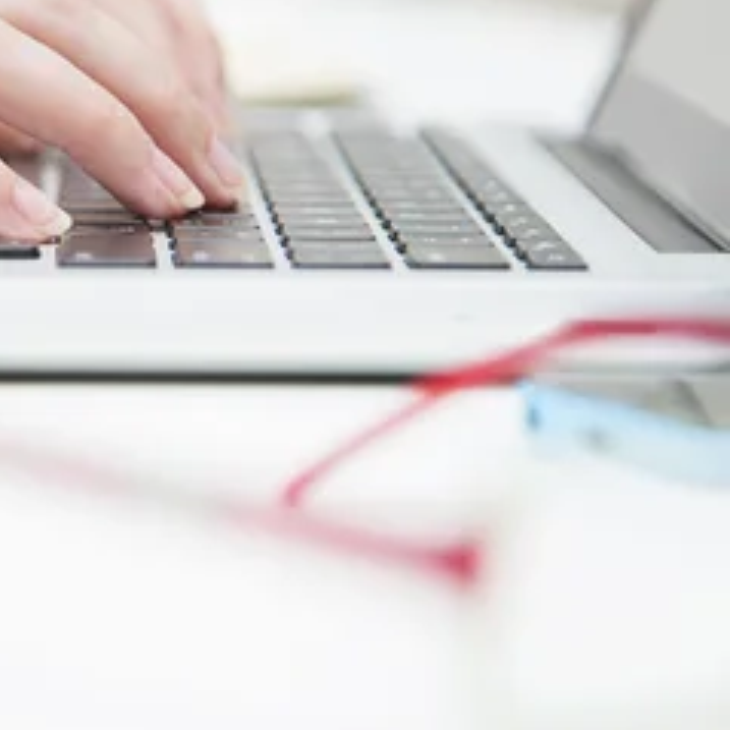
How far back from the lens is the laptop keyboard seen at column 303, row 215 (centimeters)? Roughly 48.2 cm.
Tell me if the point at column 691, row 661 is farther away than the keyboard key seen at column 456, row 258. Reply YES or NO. NO.
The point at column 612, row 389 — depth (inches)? Roughly 16.1 in.
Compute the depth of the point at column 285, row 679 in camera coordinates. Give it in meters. Roughly 0.340 m.
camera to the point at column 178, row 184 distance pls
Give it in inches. Roughly 18.8 in.
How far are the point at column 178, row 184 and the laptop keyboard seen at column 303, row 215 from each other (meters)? Roughly 0.024 m.
